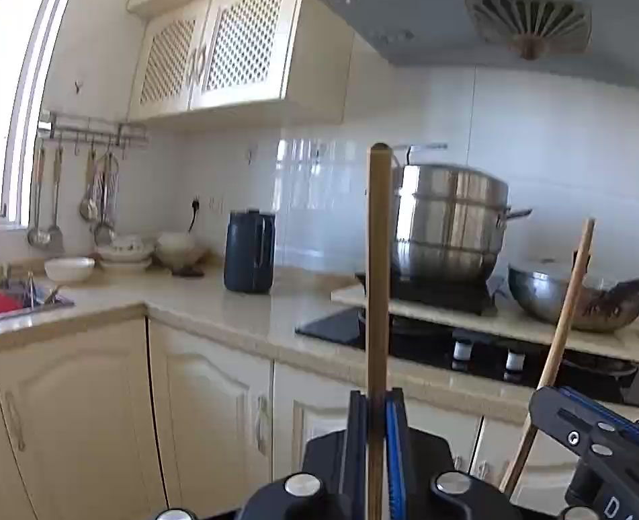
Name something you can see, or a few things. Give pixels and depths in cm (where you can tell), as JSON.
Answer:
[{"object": "kettle", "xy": [250, 252], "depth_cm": 113.4}, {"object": "steel pot", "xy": [448, 232], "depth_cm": 80.1}, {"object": "upright wooden chopstick", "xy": [377, 319]}]

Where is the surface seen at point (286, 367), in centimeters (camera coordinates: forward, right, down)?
(77.0, -6.5, 20.3)

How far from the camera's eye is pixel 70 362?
2.581 ft

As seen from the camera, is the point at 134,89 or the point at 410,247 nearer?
the point at 410,247

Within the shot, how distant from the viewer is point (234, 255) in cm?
114.6

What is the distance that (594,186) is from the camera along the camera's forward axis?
3.079 feet

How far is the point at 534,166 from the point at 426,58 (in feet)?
1.49

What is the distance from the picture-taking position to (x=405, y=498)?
0.231ft

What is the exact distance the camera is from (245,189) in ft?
5.08

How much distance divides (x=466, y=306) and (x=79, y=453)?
0.95 metres

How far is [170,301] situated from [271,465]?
0.48 m

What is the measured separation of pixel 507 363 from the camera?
65.9 cm

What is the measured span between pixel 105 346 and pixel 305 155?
2.925ft

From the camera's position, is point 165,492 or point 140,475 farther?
point 165,492

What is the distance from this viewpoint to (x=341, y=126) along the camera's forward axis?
1.32 meters

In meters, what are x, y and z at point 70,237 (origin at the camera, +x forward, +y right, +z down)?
(1.282, -0.891, -0.097)

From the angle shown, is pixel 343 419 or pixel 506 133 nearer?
pixel 343 419

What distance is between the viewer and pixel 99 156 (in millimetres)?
1335
